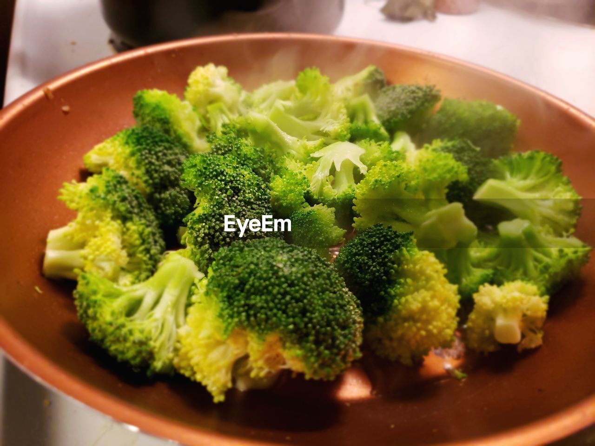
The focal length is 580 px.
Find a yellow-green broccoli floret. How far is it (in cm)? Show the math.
Location: (268, 318)
Endpoints: (179, 337), (356, 299)
Size in pixels = √((356 - 179)² + (337 - 299)²) = 181 px
Real size ≈ 5.8 cm
Distance from the camera = focal length × real size / size in pixels = 580 × 5.8 / 181 = 18.6 cm
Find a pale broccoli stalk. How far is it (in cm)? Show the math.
Location: (138, 313)
Endpoints: (89, 336), (203, 275)
Size in pixels = √((203 - 89)² + (336 - 275)²) = 129 px
Real size ≈ 4.3 cm
Distance from the camera = focal length × real size / size in pixels = 580 × 4.3 / 129 = 19.3 cm
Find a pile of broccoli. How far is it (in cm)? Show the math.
Location: (347, 242)
Endpoints: (47, 242), (576, 218)
Size in pixels = √((576 - 47)² + (242 - 218)²) = 530 px
Real size ≈ 19.8 cm
Distance from the camera = focal length × real size / size in pixels = 580 × 19.8 / 530 = 21.7 cm
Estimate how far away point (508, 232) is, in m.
0.227
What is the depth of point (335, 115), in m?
0.250
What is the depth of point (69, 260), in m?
0.208
